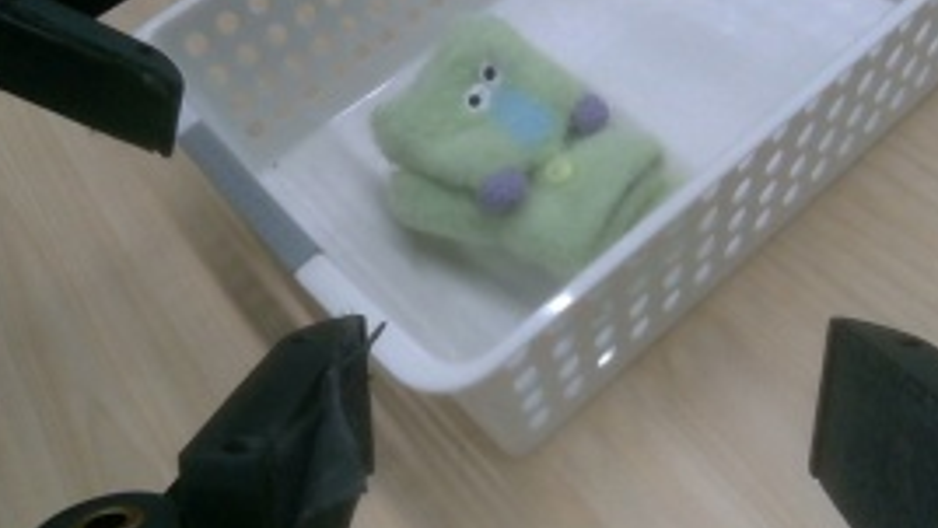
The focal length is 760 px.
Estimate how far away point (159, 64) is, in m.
0.17
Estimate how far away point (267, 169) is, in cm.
34.6
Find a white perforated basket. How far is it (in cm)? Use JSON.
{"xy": [764, 19], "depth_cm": 33.6}
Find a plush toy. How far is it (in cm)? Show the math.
Pixel: (533, 180)
Edges: (450, 239), (576, 81)
Span in pixels = √((576 − 450)² + (239 − 81)²) = 202 px
True span ≈ 7.5 cm
Depth = focal length × true span ÷ span in pixels = 760 × 7.5 ÷ 202 = 28.2 cm
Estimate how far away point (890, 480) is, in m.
0.09
